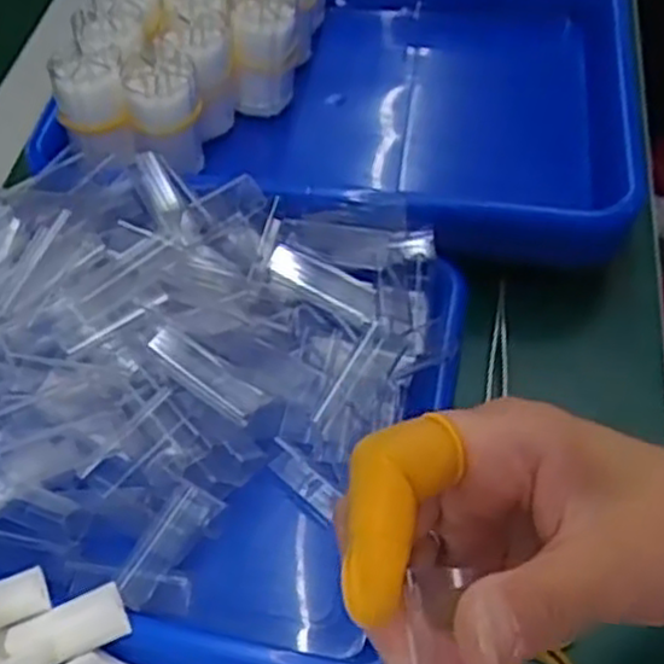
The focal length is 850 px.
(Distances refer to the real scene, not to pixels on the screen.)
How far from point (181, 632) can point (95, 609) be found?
35 millimetres

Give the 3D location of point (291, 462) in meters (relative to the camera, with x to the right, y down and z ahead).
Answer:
(-0.020, 0.062, 0.396)

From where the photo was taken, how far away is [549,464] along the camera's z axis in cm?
22.4

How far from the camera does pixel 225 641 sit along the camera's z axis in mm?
314

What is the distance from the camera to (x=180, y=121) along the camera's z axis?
0.484 m

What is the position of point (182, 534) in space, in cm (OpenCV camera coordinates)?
(-6.5, 8.7, 35.5)

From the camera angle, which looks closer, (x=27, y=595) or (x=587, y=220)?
(x=27, y=595)

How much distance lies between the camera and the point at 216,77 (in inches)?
20.68

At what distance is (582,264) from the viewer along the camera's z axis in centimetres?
48.6

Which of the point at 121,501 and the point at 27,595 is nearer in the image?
the point at 27,595

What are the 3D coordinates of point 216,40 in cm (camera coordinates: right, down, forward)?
(-6.8, -16.2, 51.2)

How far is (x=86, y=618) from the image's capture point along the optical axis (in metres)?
0.304

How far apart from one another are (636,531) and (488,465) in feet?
0.127

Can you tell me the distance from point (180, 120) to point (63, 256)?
0.116 meters

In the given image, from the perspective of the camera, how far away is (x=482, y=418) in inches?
8.93

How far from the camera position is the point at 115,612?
12.15 inches

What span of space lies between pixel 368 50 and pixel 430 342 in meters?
0.296

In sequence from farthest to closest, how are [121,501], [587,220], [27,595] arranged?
1. [587,220]
2. [121,501]
3. [27,595]

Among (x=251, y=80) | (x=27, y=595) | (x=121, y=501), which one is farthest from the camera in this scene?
(x=251, y=80)

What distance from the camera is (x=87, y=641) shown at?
303mm

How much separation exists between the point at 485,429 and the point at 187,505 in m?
0.177

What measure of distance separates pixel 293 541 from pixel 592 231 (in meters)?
0.225
